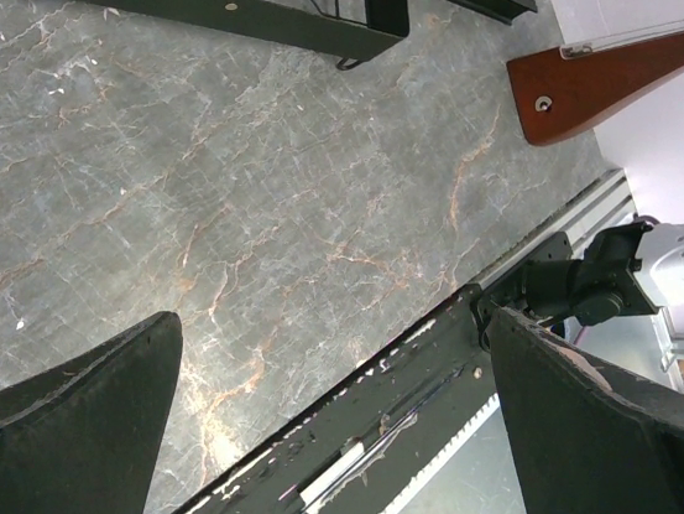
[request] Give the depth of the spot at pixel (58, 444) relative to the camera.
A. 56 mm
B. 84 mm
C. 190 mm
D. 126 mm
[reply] B.
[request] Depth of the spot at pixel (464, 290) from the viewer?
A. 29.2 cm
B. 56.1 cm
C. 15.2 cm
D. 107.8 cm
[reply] B.
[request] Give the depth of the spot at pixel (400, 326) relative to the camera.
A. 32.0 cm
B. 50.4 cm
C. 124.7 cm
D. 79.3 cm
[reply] B.
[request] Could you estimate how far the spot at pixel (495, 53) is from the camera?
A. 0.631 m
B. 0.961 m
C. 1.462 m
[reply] A.
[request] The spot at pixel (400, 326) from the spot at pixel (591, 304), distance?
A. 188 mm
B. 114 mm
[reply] A.
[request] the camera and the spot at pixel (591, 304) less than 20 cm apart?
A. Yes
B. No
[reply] B.
